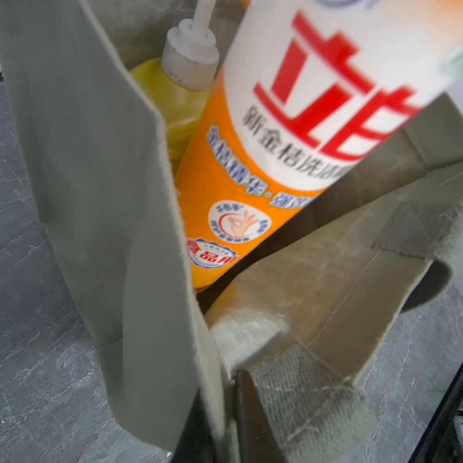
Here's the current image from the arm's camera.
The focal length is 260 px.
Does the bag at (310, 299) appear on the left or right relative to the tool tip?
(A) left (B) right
B
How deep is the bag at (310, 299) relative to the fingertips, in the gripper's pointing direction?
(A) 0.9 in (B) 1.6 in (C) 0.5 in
B
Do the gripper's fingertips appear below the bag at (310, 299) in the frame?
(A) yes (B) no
A
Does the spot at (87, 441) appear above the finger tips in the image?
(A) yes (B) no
B
